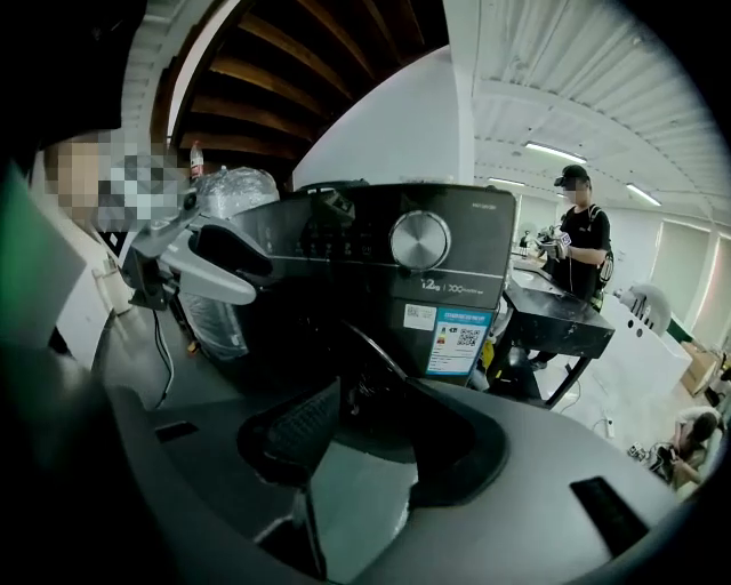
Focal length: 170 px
Depth reading at the label sticker at column 457, row 331? If it isn't there, say can't see it. roughly 20.8 cm
In this picture, how far from the camera is the point at column 419, row 154? roughly 118.3 cm
Locate the round knob with one point. If it isn't there, say can't see it. column 419, row 240
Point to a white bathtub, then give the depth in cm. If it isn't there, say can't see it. can't see it
Depth estimate for the point at column 247, row 295, please. roughly 15.0 cm
